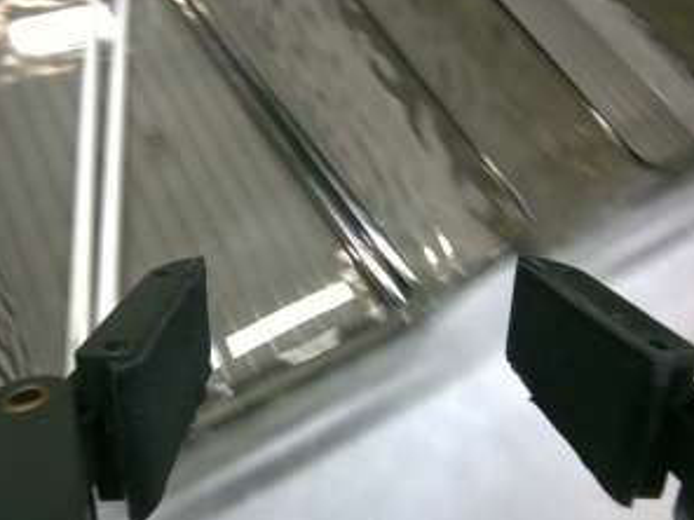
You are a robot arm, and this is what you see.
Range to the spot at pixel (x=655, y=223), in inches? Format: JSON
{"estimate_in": 10.4}
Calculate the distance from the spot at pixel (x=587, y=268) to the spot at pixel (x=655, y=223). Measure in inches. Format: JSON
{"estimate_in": 2.1}
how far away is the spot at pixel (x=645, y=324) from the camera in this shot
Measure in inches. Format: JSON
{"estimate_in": 3.0}
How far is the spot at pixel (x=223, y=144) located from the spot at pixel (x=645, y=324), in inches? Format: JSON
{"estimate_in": 7.7}
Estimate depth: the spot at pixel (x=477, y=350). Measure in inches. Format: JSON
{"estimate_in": 8.4}
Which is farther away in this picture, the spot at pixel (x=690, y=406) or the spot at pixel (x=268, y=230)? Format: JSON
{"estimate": "spot at pixel (x=268, y=230)"}
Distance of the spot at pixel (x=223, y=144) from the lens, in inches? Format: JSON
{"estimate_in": 9.1}
